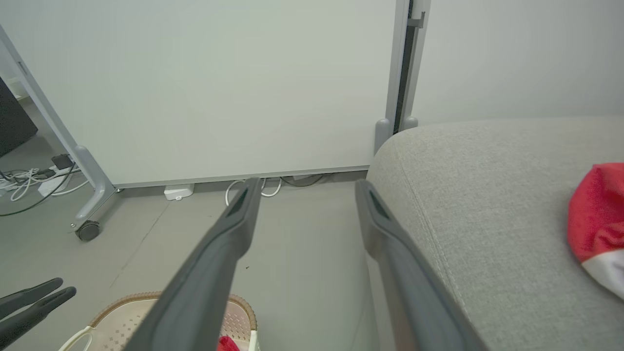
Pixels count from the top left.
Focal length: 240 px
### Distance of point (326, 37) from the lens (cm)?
56.3

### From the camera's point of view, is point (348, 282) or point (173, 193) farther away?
point (173, 193)

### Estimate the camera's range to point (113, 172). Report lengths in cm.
80.3

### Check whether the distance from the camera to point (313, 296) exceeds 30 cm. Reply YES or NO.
YES.

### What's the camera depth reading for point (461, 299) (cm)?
19.2

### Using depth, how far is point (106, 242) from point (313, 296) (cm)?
67.1

